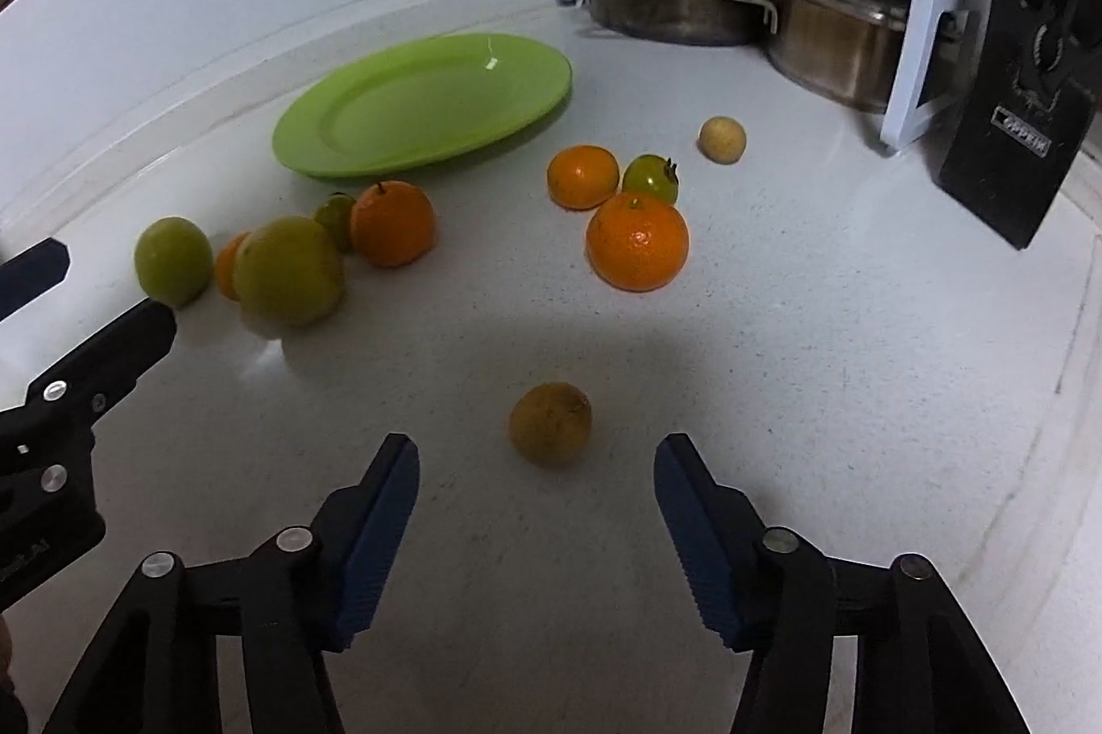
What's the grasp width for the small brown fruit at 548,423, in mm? approx. 26 mm
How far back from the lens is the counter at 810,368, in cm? approx. 17.5 cm
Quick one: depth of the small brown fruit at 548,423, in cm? approx. 15.0 cm
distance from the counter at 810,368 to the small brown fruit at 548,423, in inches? approx. 4.3 in
